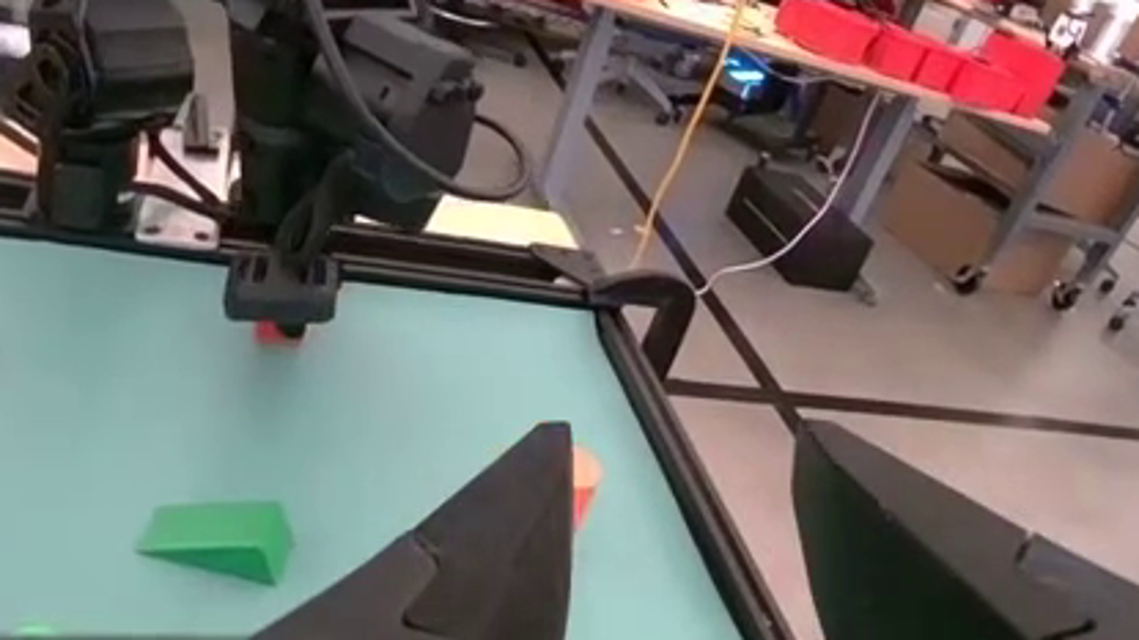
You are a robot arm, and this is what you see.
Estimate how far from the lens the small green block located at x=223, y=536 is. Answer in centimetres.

The small green block located at x=223, y=536 sits about 39 cm away.

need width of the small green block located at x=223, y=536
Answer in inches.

Probably around 1 in.

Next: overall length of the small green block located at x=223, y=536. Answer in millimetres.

Looks like 64 mm.

